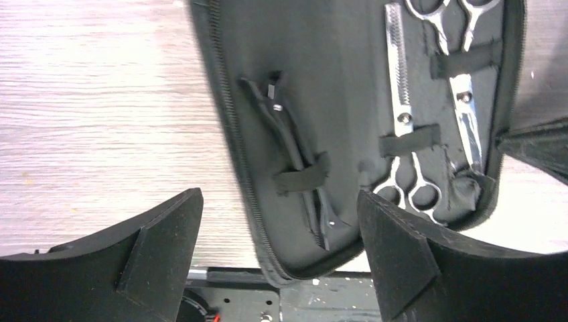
[request] How far from the tips of my gripper is the scissors located at x=460, y=82, in cm?
[reply] Roughly 15.0 cm.
[request] Exercise: find the lateral displacement from the fingertips to the case located at x=295, y=51. I need it in cm.
[reply] 1.1 cm to the right.
[request] Project the fingertip-to-case located at x=295, y=51 vector onto the approach axis: how long is it, in cm?
[reply] Roughly 9.8 cm.
